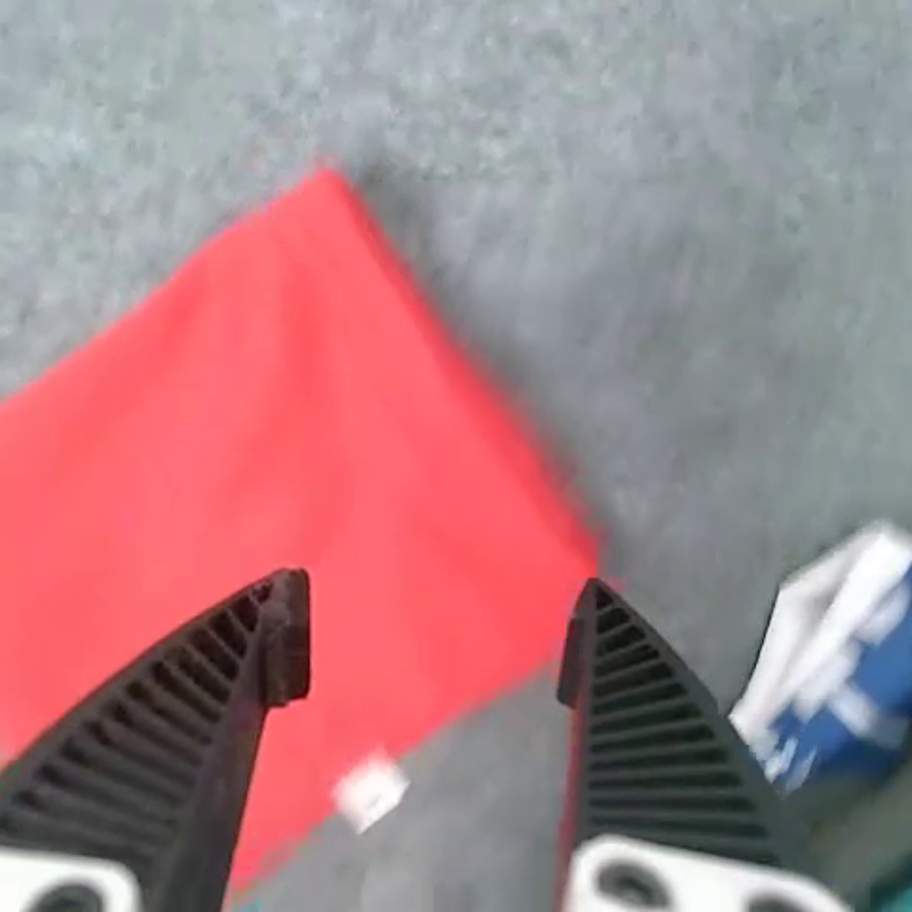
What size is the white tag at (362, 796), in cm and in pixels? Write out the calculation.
Physical span ≈ 2.2 cm
Edges: (342, 813), (399, 767)
Span in pixels = √((399 − 342)² + (813 − 767)²) = 73 px
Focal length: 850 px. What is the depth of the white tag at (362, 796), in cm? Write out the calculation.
Distance = focal length × physical span ÷ span in pixels = 850 × 2.2 ÷ 73 = 25.6 cm
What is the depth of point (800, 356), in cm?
25.8
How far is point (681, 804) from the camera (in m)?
0.087
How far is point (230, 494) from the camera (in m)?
0.252
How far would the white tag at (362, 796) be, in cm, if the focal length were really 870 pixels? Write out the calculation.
Distance = focal length × physical span ÷ span in pixels = 870 × 2.2 ÷ 73 = 26.2 cm
